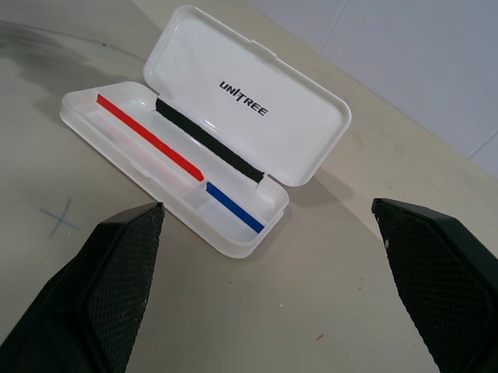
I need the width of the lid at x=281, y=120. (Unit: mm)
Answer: Around 88 millimeters, I'd say.
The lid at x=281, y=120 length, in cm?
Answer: That's around 18.3 centimeters.
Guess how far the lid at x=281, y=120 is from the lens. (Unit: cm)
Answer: About 26.4 centimeters.
